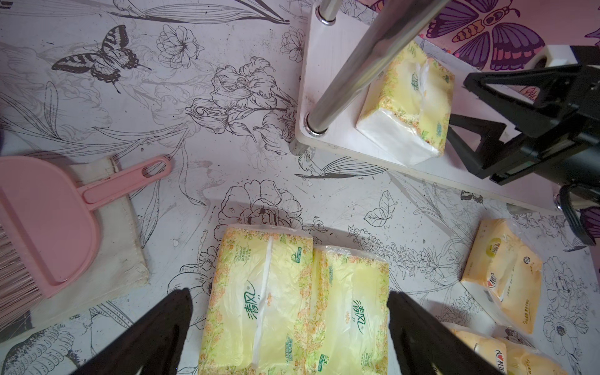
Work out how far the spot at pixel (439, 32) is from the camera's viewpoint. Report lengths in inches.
About 18 in from the camera.
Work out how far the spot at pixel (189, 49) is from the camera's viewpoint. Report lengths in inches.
About 11 in from the camera.
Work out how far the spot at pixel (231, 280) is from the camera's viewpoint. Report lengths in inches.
About 8 in from the camera.
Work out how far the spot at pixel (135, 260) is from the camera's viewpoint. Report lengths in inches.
About 8 in from the camera.
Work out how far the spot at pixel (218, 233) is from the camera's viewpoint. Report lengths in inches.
About 9 in from the camera.
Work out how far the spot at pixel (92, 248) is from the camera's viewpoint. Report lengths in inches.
About 8 in from the camera.
